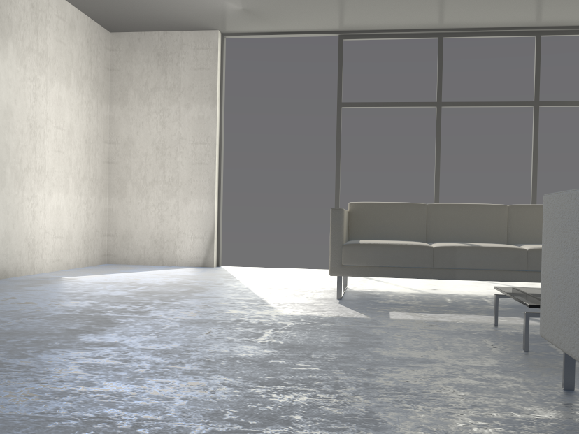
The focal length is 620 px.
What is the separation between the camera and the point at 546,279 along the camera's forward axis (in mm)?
1834

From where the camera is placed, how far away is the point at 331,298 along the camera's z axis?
4069 millimetres

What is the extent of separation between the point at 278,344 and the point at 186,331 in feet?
1.58

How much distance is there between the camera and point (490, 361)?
7.35 ft

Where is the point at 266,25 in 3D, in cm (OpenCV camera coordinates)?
(-23, -195, 638)

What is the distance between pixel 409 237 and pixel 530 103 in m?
2.69

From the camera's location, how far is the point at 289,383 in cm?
188

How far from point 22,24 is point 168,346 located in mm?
3805

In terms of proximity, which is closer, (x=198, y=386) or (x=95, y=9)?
(x=198, y=386)

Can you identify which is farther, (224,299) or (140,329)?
(224,299)

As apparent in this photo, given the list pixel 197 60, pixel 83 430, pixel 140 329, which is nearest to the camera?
pixel 83 430

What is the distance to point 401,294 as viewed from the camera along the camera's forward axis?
4.36 metres

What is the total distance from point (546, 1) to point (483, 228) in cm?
245

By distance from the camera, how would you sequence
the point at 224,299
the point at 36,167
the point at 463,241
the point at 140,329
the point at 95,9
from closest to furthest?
the point at 140,329 < the point at 224,299 < the point at 463,241 < the point at 36,167 < the point at 95,9

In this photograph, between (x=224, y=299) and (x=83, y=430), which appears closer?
(x=83, y=430)

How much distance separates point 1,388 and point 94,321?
120cm

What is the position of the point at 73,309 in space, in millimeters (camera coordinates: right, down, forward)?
(-1158, 496, 3320)

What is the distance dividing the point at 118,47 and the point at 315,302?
4255 mm

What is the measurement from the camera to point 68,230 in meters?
5.88

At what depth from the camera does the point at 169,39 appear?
6.64 metres

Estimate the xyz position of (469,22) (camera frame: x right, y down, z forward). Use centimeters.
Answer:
(177, -191, 615)

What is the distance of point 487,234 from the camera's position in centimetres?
443

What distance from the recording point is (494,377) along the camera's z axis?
201 cm
